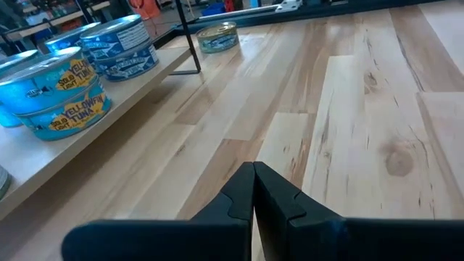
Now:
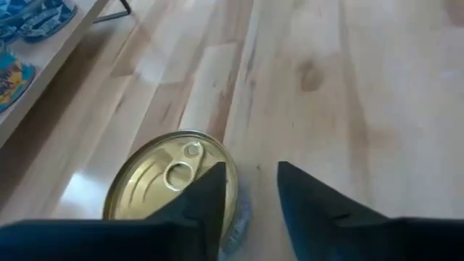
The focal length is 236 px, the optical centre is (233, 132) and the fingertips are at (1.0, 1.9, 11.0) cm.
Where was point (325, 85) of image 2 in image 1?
[414, 173]
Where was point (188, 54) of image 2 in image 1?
[256, 116]
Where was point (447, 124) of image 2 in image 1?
out of view
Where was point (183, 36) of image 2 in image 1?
[250, 99]
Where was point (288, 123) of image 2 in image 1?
[376, 206]
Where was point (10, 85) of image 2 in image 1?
[90, 112]
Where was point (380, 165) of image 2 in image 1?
out of view
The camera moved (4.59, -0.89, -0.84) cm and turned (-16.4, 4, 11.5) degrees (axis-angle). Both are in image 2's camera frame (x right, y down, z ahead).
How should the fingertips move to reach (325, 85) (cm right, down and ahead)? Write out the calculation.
In image 1: (414, 173)
Lens distortion: small
Corrected for the turn = (414, 173) rotated by (16.4, -4, -11.5) degrees = (389, 71)
Shift in x = 389 - 325 = 64 px
Pixels from centre = 389 - 233 = 156 px
Depth = (focal length · move right - pixels from centre · move ahead) / shift = (236 · 4.59 - 156 · (-0.84)) / 64 = (1083.24 - (-131.04)) / 64 = 1214.28 / 64 = 19.0 cm
Right of the camera = (x - centre x) · depth / focal length = (325 - 233) · 19.0 / 236 = 7.4 cm
Down from the camera = (y - centre y) · depth / focal length = (85 - 132) · 19.0 / 236 = -3.8 cm
From the fingertips = (right, down, depth) - fingertips = (7.4, -3.8, 19.0) - (1.0, 1.9, 11.0) = (6.4, -5.7, 8.0) cm
Between the fingers? no
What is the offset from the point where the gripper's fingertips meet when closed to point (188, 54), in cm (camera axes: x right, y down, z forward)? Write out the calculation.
In image 1: (256, 116)
Lens distortion: small
Corrected for the turn = (256, 116) rotated by (16.4, -4, -11.5) degrees = (229, 42)
Shift in x = 229 - 188 = 41 px
Pixels from centre = 229 - 233 = -4 px
Depth = (focal length · move right - pixels from centre · move ahead) / shift = (236 · 4.59 - (-4) · (-0.84)) / 41 = (1083.24 - 3.36) / 41 = 1079.88 / 41 = 26.3 cm
Right of the camera = (x - centre x) · depth / focal length = (188 - 233) · 26.3 / 236 = -5.0 cm
Down from the camera = (y - centre y) · depth / focal length = (54 - 132) · 26.3 / 236 = -8.7 cm
From the fingertips = (right, down, depth) - fingertips = (-5.0, -8.7, 26.3) - (1.0, 1.9, 11.0) = (-6.0, -10.6, 15.3) cm
Between the fingers? no
